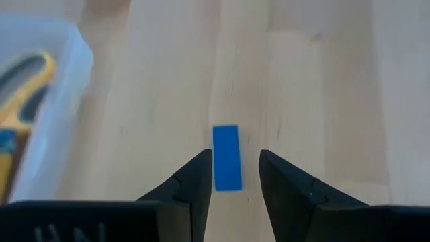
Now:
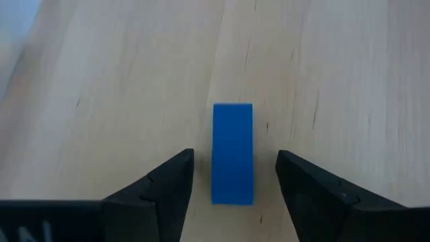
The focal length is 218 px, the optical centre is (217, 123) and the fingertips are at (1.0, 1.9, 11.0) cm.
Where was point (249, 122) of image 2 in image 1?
[236, 138]
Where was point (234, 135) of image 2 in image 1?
[227, 147]
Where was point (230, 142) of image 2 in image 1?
[225, 152]
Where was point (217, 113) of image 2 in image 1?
[215, 133]
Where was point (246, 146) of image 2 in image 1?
[235, 154]
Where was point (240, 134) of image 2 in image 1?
[231, 146]
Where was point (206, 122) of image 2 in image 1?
[208, 140]
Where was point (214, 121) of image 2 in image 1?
[214, 138]
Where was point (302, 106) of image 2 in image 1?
[270, 126]
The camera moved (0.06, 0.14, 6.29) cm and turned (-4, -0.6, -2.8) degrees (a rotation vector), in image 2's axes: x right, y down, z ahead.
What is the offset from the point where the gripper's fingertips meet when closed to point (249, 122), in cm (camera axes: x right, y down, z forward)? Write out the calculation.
Same point in image 1: (236, 138)
Lens distortion: small
With the camera's turn undone = (236, 138) rotated by (4, 0.6, 2.8) degrees = (238, 124)
Parallax in x = 238 − 249 = -11 px
Pixels from centre = 238 − 217 = 21 px
Depth = (focal length × move right − pixels from centre × move ahead) ÷ parallax = (218 × 0.06 − 21 × 6.29) ÷ (-11) = (13.08 − 132.09) ÷ (-11) = -119.01 ÷ (-11) = 10.8 cm
Right of the camera = (x − centre x) × depth ÷ focal length = (249 − 217) × 10.8 ÷ 218 = 1.6 cm
Down from the camera = (y − centre y) × depth ÷ focal length = (122 − 123) × 10.8 ÷ 218 = 0.0 cm
From the fingertips = (right, down, depth) − fingertips = (1.6, 0.0, 10.8) − (1.0, 1.9, 11.0) = (0.6, -1.9, -0.2) cm
Between the fingers? no
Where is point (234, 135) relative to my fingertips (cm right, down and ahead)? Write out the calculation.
Same point in image 1: (227, 147)
Lens distortion: small
With the camera's turn undone = (227, 147) rotated by (4, 0.6, 2.8) degrees = (228, 132)
Parallax in x = 228 − 234 = -6 px, too small to triangulate
Depth by eye ≈ 10.6 cm
Right of the camera = (x − centre x) × depth ÷ focal length = (234 − 217) × 10.6 ÷ 218 = 0.8 cm
Down from the camera = (y − centre y) × depth ÷ focal length = (135 − 123) × 10.6 ÷ 218 = 0.6 cm
From the fingertips = (right, down, depth) − fingertips = (0.8, 0.6, 10.6) − (1.0, 1.9, 11.0) = (-0.2, -1.3, -0.4) cm
Between the fingers? maybe
